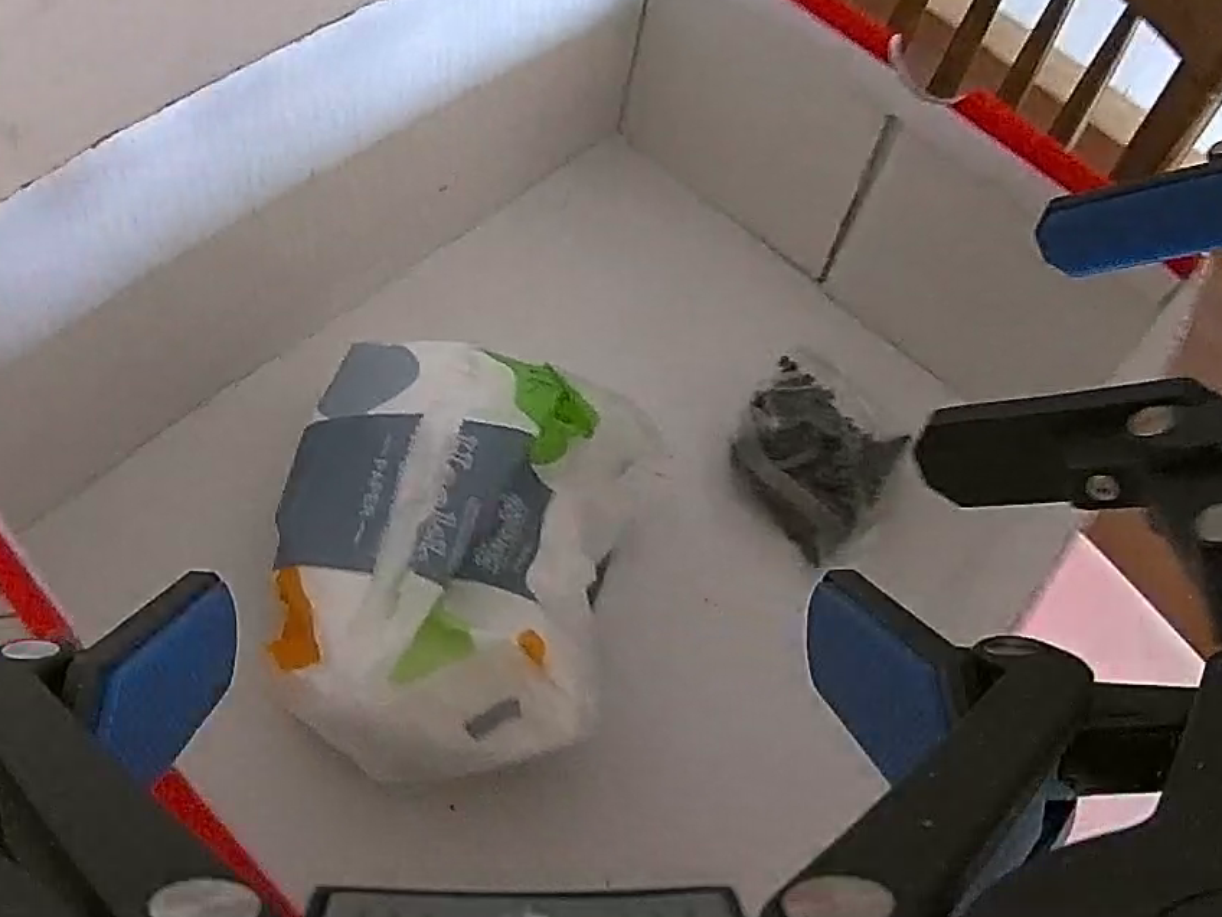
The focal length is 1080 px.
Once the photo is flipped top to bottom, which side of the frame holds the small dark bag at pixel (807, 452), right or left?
right
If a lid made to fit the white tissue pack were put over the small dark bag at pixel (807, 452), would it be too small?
no
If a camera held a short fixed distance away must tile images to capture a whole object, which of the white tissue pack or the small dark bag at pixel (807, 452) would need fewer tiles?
the small dark bag
